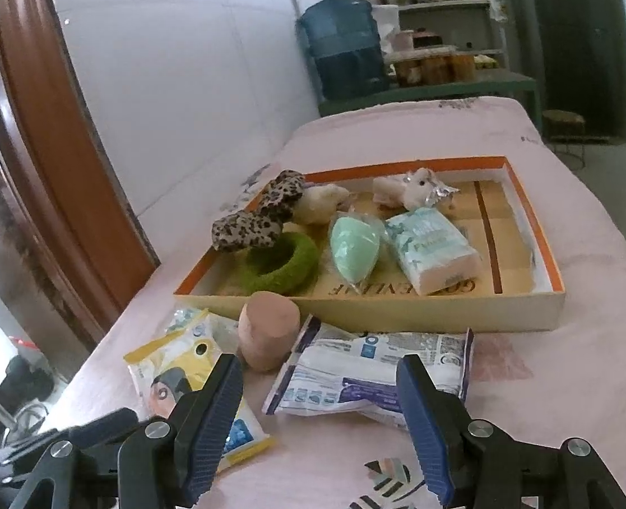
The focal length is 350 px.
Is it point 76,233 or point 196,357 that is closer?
point 196,357

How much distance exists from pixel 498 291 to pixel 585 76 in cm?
227.4

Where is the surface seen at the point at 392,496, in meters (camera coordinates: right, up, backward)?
(0.039, -0.119, -0.137)

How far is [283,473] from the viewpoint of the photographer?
16.1 cm

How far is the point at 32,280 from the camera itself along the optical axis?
1.316 ft

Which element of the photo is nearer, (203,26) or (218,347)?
(218,347)

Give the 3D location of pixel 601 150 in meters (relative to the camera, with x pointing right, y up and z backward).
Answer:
(1.770, 0.676, -1.513)

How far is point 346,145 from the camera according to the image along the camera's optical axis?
61.9 centimetres

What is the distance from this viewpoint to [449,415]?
0.079 m

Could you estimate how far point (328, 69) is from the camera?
3.830 feet

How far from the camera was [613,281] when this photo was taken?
0.194 metres

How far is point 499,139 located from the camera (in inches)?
18.96

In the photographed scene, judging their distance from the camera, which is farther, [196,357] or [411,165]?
[411,165]

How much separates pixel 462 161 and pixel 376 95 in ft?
2.948

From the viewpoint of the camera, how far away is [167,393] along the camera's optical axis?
0.660ft

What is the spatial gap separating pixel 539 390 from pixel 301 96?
1059mm

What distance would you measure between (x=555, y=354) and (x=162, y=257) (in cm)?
45.0

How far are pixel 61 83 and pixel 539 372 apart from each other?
512mm

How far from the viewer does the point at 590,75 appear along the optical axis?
1413 mm

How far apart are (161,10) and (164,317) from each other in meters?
0.492

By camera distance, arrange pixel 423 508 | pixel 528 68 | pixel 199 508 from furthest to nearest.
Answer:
pixel 528 68 > pixel 199 508 > pixel 423 508

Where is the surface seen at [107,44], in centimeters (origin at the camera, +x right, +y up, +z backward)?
(-27.3, 28.1, -33.6)

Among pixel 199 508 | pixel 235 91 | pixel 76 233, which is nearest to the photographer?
pixel 199 508
